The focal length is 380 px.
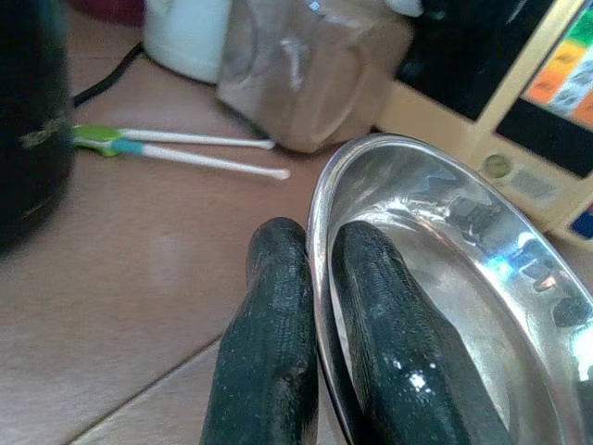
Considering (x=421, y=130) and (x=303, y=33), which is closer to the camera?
(x=303, y=33)

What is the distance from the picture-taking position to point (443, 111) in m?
0.311

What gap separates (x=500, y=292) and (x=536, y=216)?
0.505 feet

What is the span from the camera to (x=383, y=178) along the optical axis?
0.506 ft

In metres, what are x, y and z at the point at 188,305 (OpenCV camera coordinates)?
(-0.052, 0.039, 0.175)

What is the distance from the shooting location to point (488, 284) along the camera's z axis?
0.184 meters

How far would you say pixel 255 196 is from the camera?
0.253m

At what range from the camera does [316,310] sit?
0.072 metres

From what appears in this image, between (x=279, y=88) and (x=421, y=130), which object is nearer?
(x=279, y=88)

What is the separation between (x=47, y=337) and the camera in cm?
14.5

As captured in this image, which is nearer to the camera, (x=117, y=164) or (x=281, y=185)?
(x=117, y=164)

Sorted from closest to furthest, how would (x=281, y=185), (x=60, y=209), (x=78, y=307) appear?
(x=78, y=307) < (x=60, y=209) < (x=281, y=185)

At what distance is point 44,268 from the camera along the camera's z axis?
167 millimetres

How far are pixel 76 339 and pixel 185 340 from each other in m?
0.042

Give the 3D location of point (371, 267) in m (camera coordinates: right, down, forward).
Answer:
(0.014, 0.009, 0.073)

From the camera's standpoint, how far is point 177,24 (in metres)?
0.323

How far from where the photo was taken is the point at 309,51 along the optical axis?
24.8 centimetres

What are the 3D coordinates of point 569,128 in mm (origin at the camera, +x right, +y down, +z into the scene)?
(194, -67, 265)

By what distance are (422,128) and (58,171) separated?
27.6 centimetres

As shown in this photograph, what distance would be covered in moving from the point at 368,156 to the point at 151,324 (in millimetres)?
116

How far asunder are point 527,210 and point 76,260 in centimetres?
31.8

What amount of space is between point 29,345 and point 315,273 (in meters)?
0.129

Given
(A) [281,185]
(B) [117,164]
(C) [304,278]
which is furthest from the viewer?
(A) [281,185]
